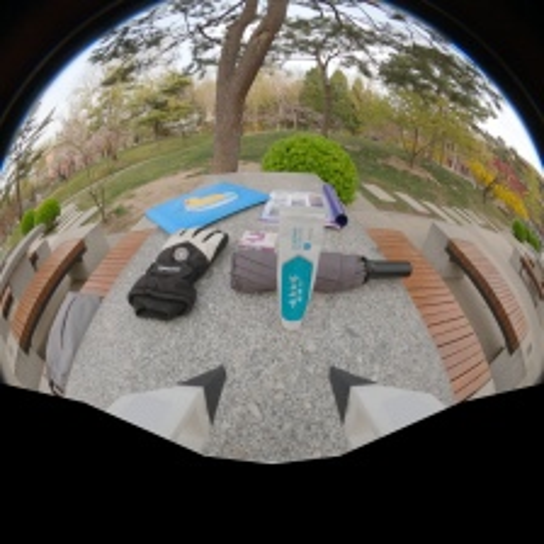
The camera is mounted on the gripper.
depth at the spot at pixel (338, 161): 1.593 m
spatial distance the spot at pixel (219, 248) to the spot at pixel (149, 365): 0.256 m
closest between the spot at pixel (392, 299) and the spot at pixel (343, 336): the spot at pixel (343, 336)
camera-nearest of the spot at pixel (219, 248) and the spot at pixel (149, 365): the spot at pixel (149, 365)
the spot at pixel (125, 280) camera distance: 0.356 m
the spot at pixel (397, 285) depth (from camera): 0.350 m
